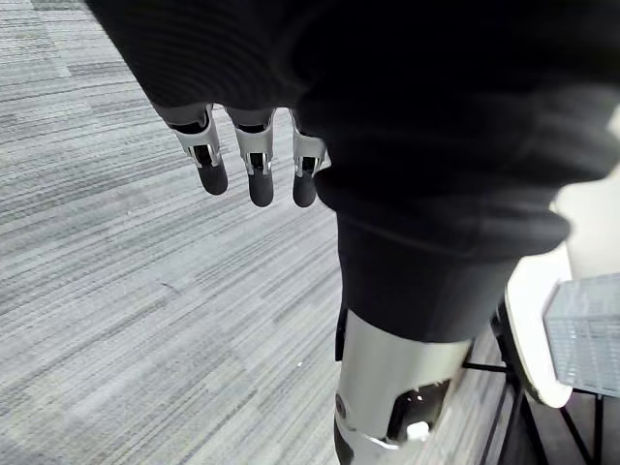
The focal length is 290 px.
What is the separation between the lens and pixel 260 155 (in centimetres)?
15.5

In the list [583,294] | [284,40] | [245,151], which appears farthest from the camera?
[583,294]

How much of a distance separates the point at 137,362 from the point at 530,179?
2.073 feet

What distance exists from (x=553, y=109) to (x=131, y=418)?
662mm

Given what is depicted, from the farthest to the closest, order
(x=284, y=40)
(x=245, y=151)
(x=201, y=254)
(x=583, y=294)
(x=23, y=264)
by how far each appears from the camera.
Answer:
(x=583, y=294) > (x=201, y=254) > (x=23, y=264) > (x=245, y=151) > (x=284, y=40)

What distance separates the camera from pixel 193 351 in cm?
58.3

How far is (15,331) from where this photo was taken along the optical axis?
418 millimetres

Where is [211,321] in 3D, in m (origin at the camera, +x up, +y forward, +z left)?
(-0.170, 0.617, 0.222)

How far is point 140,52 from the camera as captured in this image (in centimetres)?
6.4

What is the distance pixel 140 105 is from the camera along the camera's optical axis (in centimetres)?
58.5

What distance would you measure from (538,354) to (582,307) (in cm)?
18.3

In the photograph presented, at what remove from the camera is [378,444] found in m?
0.067

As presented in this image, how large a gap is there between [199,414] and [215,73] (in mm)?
665

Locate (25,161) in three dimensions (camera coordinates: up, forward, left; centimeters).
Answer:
(12.8, 45.5, 46.5)

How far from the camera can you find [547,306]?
0.879m

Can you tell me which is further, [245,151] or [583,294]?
[583,294]

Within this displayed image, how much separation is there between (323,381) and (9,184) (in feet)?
2.540

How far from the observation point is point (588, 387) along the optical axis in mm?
810

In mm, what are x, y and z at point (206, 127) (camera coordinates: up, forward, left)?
(51, 129, 49)

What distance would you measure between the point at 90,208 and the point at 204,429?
1.543ft

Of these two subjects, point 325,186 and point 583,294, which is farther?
point 583,294

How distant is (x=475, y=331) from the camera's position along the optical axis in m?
0.054

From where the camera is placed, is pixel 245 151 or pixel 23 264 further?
pixel 23 264
